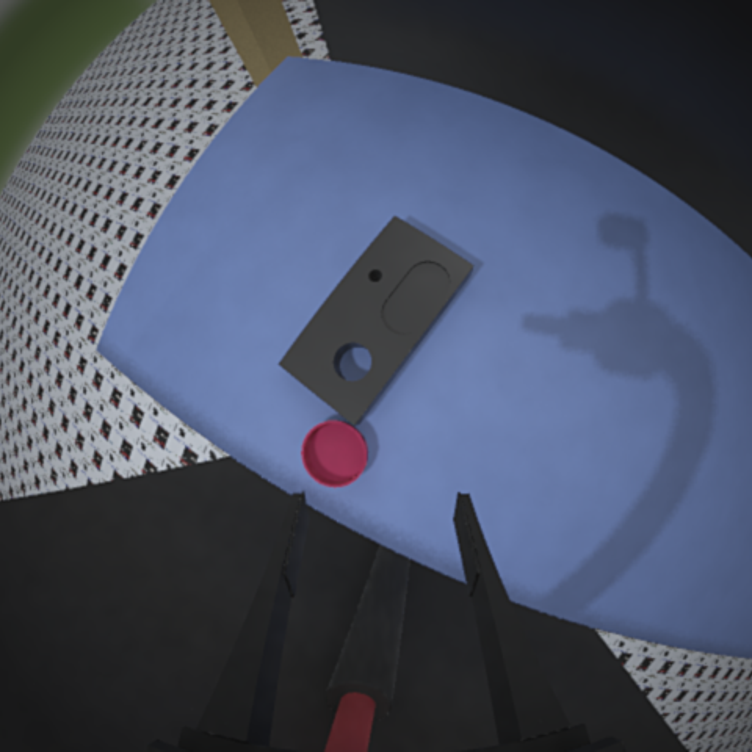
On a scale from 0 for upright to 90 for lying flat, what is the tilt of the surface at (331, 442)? Around 90 deg
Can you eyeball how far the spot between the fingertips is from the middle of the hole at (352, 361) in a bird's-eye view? Around 4.0 inches
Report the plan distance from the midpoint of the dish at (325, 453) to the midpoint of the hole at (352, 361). Around 3.9 inches
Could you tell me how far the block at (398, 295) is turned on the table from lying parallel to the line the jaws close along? Around 53 deg
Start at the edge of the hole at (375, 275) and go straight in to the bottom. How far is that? Around 0.7 inches
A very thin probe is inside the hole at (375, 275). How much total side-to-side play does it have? Around 0.6 inches
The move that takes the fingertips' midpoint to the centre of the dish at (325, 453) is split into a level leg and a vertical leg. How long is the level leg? Around 3.2 inches
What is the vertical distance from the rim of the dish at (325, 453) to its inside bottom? Around 0.7 inches
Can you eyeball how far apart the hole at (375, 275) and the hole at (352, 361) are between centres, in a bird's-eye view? Around 3.7 inches
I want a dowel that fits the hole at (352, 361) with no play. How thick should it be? Around 1.6 inches
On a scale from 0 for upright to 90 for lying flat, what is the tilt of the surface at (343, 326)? Around 90 deg
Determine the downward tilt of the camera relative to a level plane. Around 81 deg
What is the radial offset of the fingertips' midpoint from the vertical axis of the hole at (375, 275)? Around 7.0 inches
